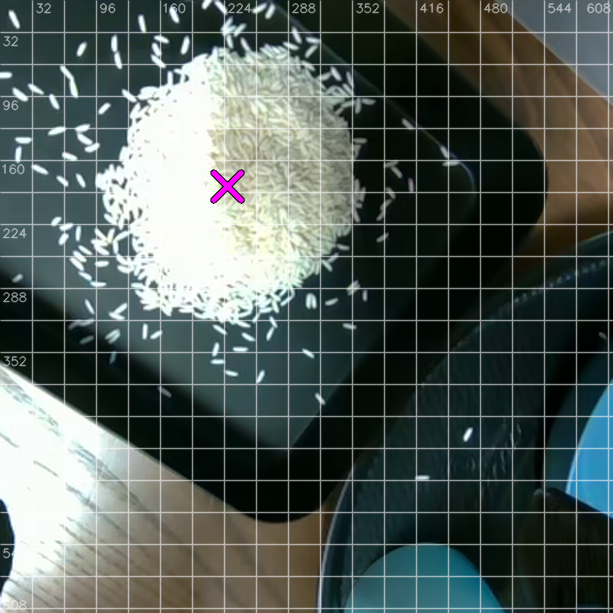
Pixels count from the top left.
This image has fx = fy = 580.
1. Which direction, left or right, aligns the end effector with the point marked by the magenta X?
Left.
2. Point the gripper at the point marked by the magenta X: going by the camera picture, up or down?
Up.
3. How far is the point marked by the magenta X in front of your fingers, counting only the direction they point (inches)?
6.8 inches.
